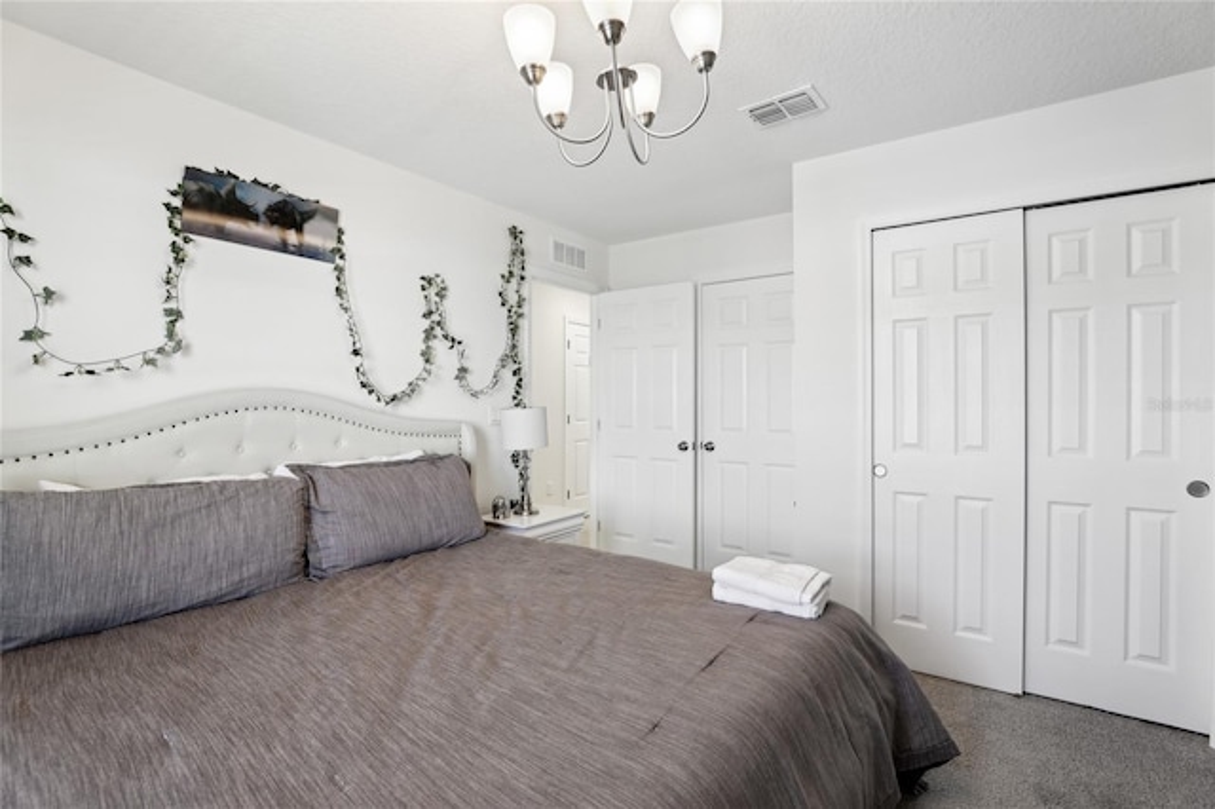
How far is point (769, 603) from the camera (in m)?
1.654
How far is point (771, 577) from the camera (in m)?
1.681
